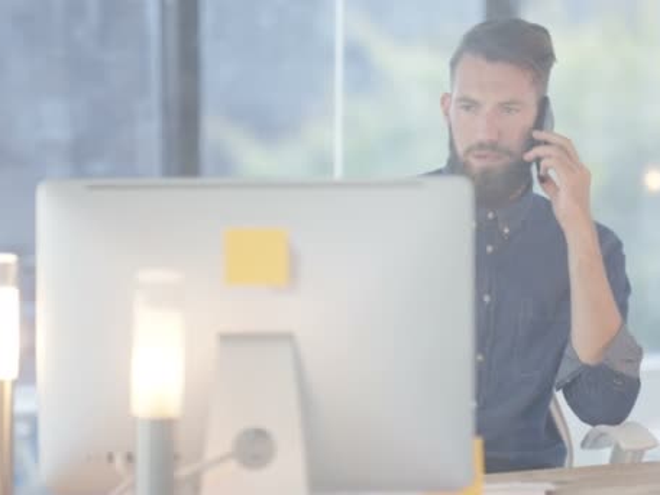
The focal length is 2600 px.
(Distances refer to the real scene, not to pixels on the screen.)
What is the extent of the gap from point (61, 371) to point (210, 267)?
0.25 m

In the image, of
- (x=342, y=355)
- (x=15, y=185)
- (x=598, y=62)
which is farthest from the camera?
(x=598, y=62)

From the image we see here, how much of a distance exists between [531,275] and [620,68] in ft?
10.3

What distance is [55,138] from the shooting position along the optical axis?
851cm

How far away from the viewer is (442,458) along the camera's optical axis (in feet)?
11.2

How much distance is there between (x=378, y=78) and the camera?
363 inches

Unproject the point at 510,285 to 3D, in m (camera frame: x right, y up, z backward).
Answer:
(0.48, -0.10, -6.98)

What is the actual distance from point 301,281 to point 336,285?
1.8 inches

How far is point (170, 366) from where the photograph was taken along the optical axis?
10.4 feet

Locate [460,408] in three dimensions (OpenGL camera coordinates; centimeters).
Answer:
(17, -21, -341)

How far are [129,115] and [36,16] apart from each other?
0.48 meters

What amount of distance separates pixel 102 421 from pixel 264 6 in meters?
5.54

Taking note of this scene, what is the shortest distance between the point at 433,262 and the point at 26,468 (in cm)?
452

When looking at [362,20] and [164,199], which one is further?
[362,20]

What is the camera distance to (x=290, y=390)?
11.0 feet

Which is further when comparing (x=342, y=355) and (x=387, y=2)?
(x=387, y=2)

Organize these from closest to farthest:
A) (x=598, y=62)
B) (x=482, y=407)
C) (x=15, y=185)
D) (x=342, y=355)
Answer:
(x=342, y=355)
(x=482, y=407)
(x=15, y=185)
(x=598, y=62)

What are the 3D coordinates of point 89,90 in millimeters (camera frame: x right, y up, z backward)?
(-791, 515, -8559)

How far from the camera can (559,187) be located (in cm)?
714

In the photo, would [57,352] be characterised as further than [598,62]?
No

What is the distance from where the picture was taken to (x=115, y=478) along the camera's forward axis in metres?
3.48

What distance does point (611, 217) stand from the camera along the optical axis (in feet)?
33.6

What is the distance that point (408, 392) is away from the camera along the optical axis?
11.1ft
